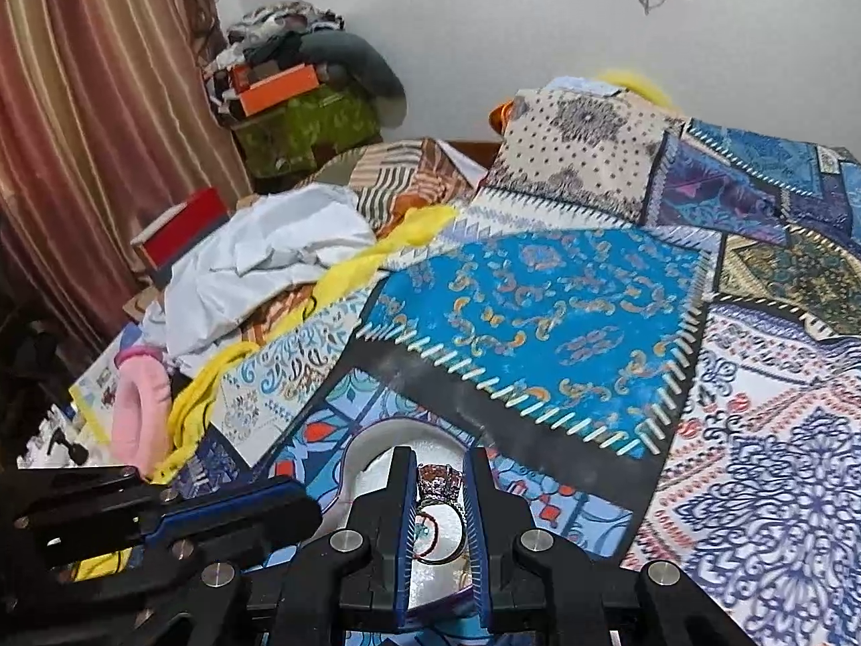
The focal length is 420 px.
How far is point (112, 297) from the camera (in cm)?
124.5
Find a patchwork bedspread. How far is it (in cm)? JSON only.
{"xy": [699, 338], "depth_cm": 22.9}
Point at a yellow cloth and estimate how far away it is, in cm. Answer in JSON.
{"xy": [424, 223], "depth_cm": 53.1}
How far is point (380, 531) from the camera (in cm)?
8.5
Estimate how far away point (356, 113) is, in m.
1.417
